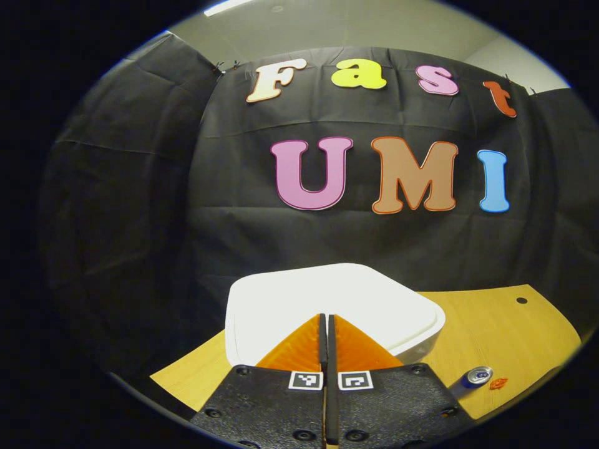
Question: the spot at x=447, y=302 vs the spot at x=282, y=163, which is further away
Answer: I think the spot at x=282, y=163.

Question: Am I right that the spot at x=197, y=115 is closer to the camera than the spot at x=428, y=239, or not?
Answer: No

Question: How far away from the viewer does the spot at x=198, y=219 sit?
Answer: Maybe 81.8 cm.

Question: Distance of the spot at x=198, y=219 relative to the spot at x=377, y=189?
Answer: About 76.0 cm, straight-line.

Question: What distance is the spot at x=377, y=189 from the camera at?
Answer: Estimated at 60.7 cm.

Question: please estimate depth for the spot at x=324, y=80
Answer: Close to 60.4 cm.

